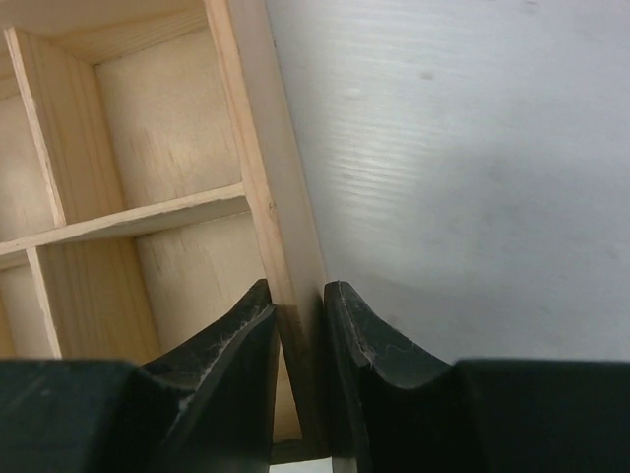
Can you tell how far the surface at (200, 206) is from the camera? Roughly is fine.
It's about 131 mm away.
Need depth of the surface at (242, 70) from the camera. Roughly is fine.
Estimated at 110 mm.
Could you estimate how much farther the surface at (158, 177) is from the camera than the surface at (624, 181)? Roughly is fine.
The surface at (158, 177) is farther by 34 mm.
